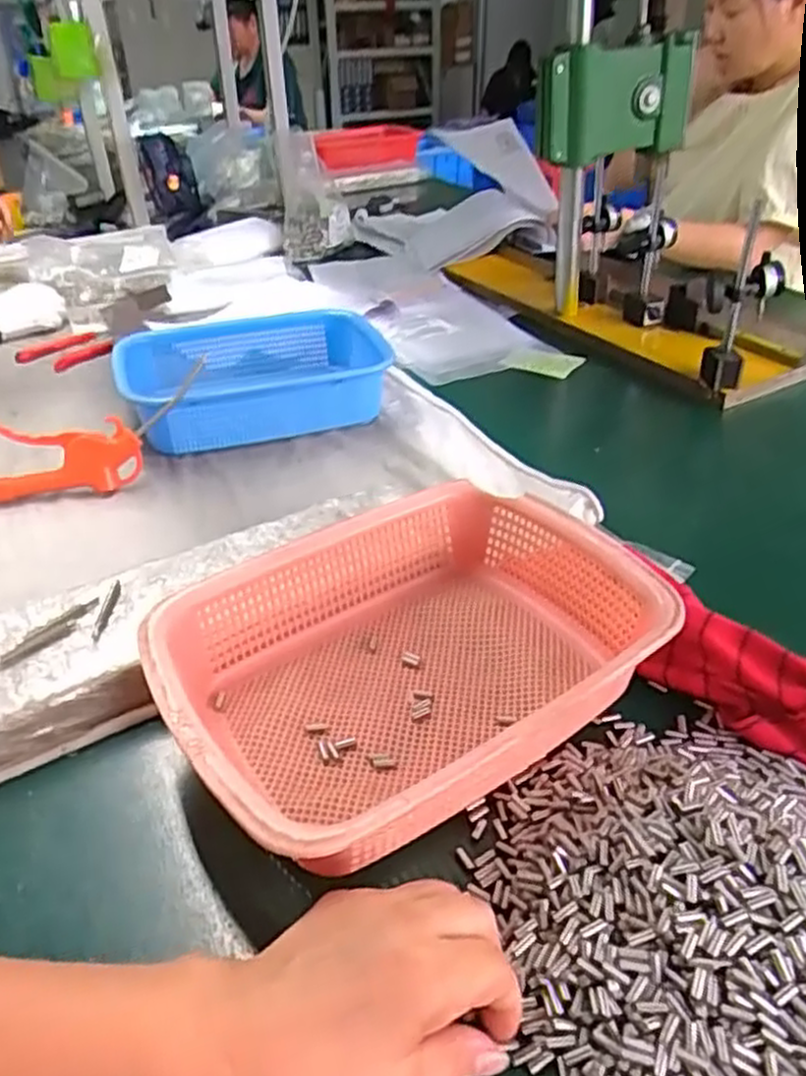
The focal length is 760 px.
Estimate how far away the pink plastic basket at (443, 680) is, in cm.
47.9
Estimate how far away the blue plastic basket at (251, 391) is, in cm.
85.9
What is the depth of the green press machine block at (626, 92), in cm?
92.4
